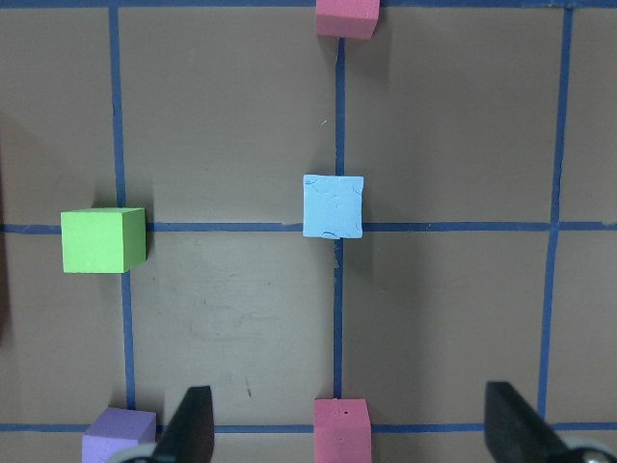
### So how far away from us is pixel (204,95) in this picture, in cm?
48.3 centimeters

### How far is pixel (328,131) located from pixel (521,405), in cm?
39.7 centimeters

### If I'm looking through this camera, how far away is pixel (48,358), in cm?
51.5 centimeters

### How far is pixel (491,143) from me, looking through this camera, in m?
0.490 meters

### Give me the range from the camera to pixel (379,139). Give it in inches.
19.2 inches

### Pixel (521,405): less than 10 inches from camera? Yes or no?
yes

